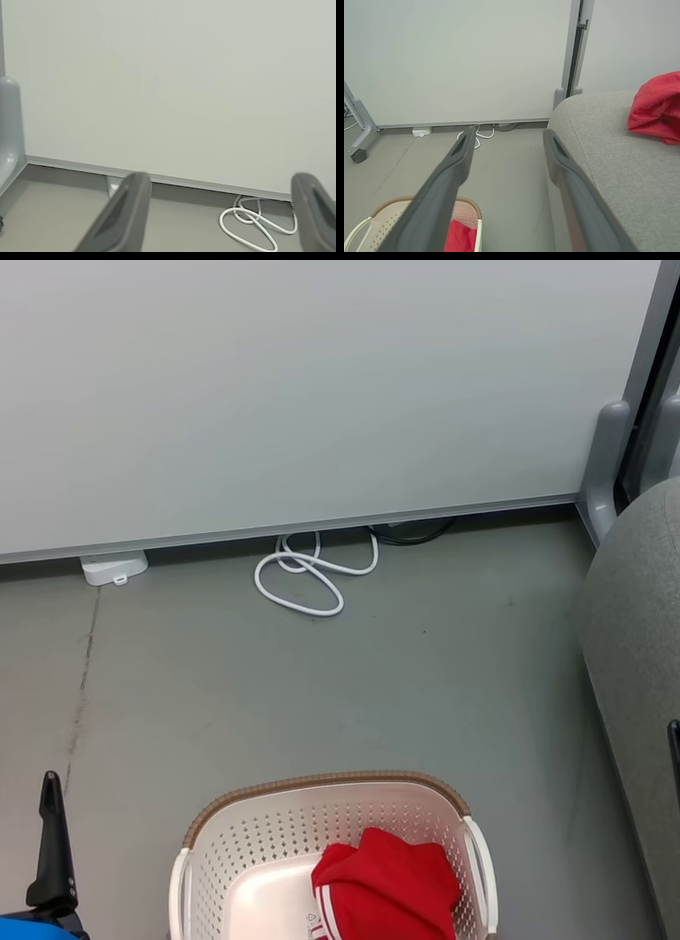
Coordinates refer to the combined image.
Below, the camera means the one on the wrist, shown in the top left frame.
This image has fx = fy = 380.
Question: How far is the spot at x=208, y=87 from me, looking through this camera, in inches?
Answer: 28.8 in

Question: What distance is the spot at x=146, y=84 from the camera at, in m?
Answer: 0.743 m

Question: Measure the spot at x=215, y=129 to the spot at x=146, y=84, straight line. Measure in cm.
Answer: 16.2 cm

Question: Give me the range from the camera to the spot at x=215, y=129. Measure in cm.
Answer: 77.0 cm

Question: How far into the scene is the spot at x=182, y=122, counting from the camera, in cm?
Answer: 77.1 cm

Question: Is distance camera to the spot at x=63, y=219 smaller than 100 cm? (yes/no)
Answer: yes

